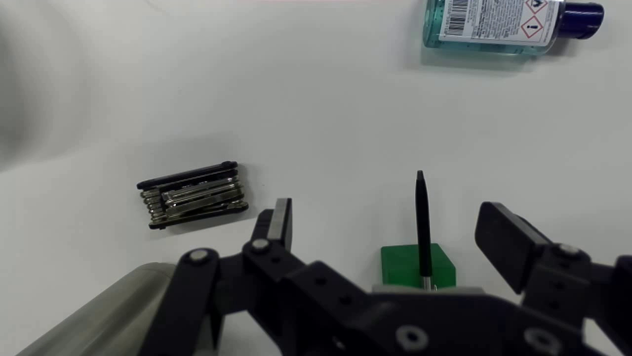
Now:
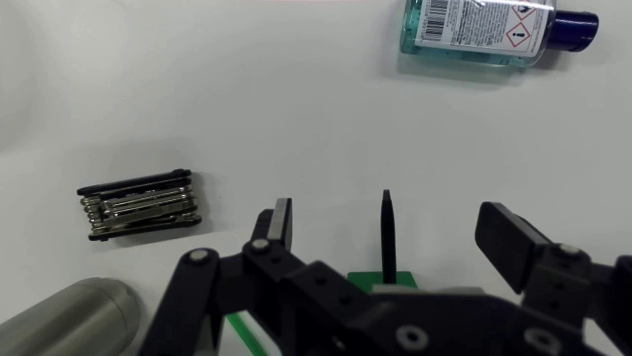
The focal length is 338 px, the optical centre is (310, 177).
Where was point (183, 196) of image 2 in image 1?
[232, 185]
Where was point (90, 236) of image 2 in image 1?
[150, 225]
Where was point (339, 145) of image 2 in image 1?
[370, 133]
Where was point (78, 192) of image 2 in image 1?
[138, 186]
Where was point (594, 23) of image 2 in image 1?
[600, 13]
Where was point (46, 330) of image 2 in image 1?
[125, 306]
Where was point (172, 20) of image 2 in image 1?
[213, 26]
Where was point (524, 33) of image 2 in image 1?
[537, 25]
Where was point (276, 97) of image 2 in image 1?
[311, 92]
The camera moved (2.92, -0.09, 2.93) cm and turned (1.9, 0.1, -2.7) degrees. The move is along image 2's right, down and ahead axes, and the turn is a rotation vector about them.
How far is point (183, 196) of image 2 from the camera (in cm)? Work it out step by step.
Match in image 1: (232, 185)
Lens distortion: small
With the camera's turn undone = (232, 185) rotated by (-1.9, -0.1, 2.7) degrees = (231, 193)
Parallax in x = 231 - 183 = 48 px
Pixels from centre = 231 - 310 = -79 px
Depth = (focal length * move right - pixels from centre * move ahead) / parallax = (338 * 2.92 - (-79) * 2.93) / 48 = (986.96 - (-231.47)) / 48 = 1218.43 / 48 = 25.4 cm
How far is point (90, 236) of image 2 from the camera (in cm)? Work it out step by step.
Match in image 1: (150, 225)
Lens distortion: small
With the camera's turn undone = (150, 225) rotated by (-1.9, -0.1, 2.7) degrees = (146, 229)
Parallax in x = 146 - 90 = 56 px
Pixels from centre = 146 - 310 = -164 px
Depth = (focal length * move right - pixels from centre * move ahead) / parallax = (338 * 2.92 - (-164) * 2.93) / 56 = (986.96 - (-480.52)) / 56 = 1467.48 / 56 = 26.2 cm
